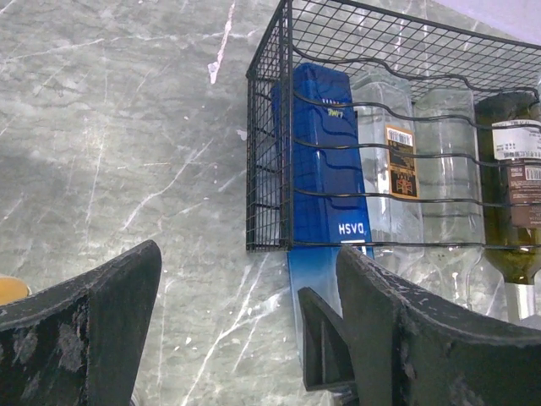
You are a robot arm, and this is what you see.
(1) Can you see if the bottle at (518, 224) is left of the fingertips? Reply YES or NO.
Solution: NO.
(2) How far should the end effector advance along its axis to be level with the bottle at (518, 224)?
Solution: Around 16.1 centimeters to go.
